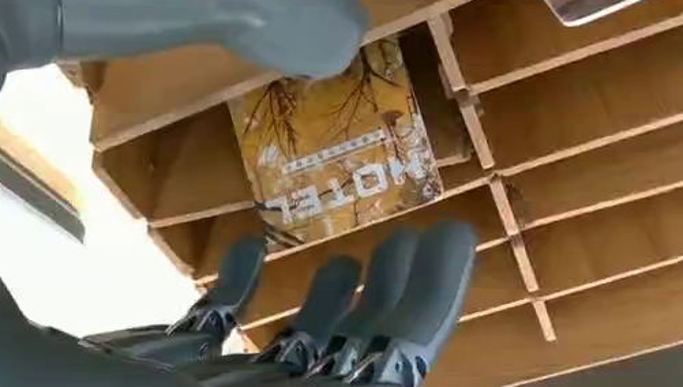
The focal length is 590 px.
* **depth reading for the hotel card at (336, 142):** 0.166 metres
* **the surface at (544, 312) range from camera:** 0.190 metres
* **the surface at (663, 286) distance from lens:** 0.198 metres
